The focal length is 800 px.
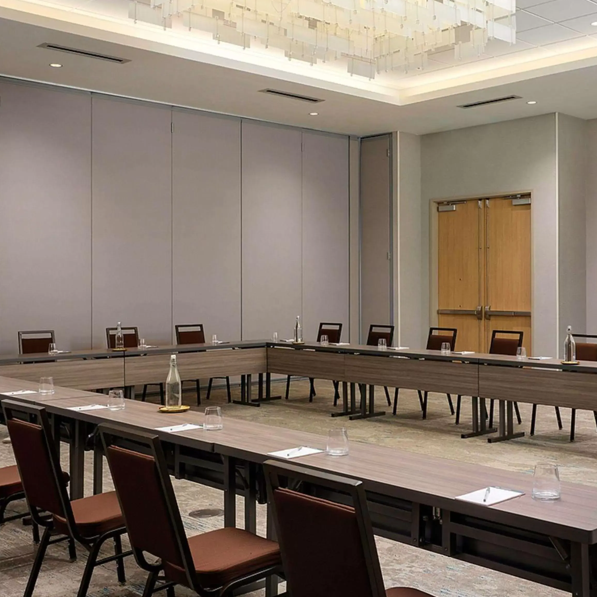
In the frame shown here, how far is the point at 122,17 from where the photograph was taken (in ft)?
24.1

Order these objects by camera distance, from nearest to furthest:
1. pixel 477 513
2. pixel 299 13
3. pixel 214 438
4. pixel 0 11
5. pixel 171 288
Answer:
pixel 477 513 < pixel 214 438 < pixel 299 13 < pixel 0 11 < pixel 171 288

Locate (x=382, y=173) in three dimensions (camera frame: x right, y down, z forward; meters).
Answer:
(1.21, -1.79, 11.45)

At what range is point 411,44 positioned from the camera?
596 centimetres

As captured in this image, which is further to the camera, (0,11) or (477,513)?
(0,11)

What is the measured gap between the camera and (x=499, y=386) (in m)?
6.54

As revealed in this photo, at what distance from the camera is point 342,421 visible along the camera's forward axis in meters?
7.80

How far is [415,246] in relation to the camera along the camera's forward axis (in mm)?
11539

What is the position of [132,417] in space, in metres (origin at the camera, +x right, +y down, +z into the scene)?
(-0.80, 0.57, 3.94)

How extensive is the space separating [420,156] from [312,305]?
268 cm

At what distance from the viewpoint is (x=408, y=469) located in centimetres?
269

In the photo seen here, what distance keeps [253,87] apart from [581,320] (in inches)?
200

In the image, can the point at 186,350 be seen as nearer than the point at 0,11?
No

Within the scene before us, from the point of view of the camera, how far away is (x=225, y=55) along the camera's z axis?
26.5 ft

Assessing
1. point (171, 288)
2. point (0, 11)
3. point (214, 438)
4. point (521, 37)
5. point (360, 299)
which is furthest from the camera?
point (360, 299)

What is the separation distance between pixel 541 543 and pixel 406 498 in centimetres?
42

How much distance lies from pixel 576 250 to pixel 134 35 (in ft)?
19.8

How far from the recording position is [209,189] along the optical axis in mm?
10128

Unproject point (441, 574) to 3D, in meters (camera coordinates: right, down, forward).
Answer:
(0.65, 1.26, 3.69)

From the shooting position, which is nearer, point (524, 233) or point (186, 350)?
point (186, 350)

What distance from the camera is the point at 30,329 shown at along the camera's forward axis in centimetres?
865

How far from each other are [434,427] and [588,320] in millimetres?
3833

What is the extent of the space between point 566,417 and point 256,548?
5.97 metres
